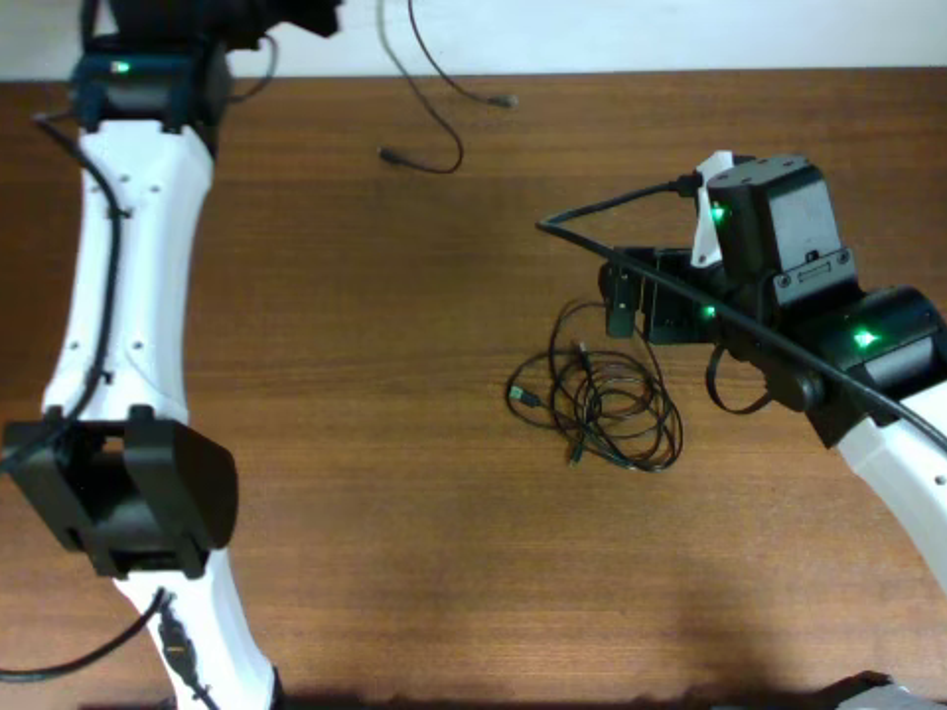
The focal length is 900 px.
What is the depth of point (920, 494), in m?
0.442
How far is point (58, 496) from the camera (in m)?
0.487
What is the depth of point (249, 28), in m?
0.617
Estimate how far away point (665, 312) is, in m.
0.626
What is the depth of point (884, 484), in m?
0.466
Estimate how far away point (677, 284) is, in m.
0.624
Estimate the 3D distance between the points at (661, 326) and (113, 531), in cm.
37.5
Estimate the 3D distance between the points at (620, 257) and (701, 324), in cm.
7.3
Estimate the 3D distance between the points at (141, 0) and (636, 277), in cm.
36.4
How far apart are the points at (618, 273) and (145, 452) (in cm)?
33.4
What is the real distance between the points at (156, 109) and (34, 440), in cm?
19.9
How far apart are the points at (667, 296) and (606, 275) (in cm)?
7.8
